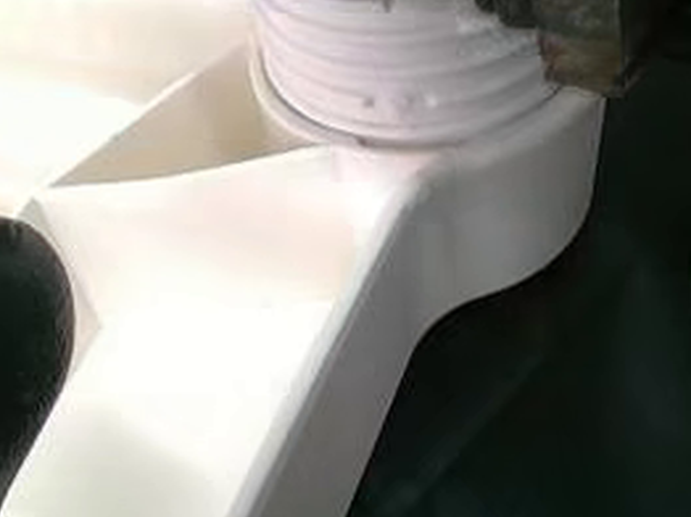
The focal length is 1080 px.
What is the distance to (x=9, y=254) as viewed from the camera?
0.090 m

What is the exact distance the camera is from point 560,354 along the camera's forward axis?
0.611 ft

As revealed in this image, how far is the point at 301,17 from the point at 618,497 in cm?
8.7

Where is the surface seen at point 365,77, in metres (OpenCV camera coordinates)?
(0.002, -0.025, 0.149)

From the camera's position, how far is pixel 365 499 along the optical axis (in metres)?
0.173

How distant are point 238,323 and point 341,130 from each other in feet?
0.133

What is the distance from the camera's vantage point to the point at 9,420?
3.34 inches

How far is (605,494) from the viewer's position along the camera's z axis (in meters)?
0.169

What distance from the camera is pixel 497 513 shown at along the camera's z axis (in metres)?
0.170

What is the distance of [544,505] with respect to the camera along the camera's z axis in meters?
0.170

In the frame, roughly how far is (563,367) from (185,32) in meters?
0.088

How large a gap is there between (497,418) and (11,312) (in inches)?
4.29

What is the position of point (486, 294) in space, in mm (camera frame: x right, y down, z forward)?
(24, 6, 192)

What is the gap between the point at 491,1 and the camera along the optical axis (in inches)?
4.22

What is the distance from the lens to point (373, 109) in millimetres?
153

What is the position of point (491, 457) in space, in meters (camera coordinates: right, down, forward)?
(0.023, 0.032, 0.176)

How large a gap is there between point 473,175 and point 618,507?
0.055 meters
